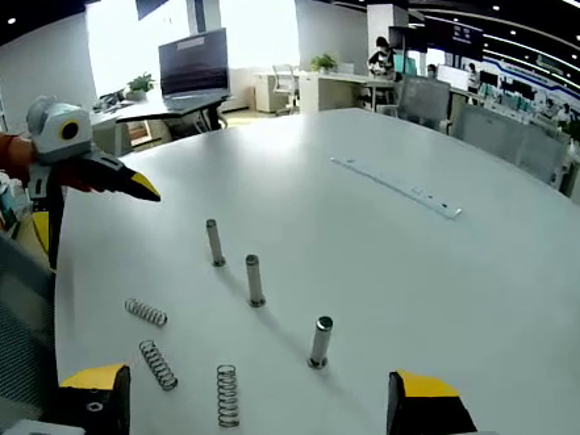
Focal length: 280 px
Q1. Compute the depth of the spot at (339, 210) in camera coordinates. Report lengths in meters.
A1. approx. 0.422 m

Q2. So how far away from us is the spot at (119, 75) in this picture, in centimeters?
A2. approx. 312.9 cm

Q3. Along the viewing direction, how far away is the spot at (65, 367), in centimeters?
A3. approx. 17.7 cm

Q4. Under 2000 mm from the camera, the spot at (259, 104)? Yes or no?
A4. no

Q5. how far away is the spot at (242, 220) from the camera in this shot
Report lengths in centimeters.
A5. approx. 40.1 cm

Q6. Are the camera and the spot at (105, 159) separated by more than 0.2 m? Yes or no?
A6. yes

